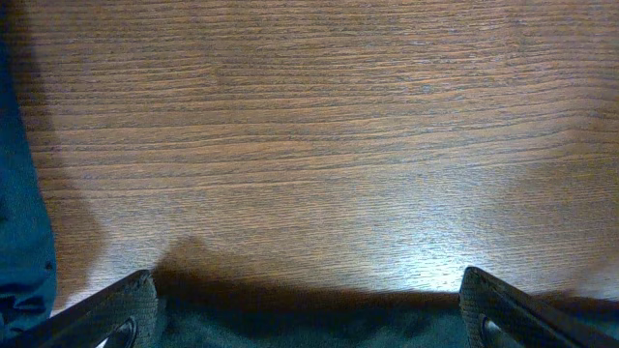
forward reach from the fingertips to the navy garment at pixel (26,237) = 4.7 centimetres.
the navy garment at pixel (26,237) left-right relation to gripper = Left.
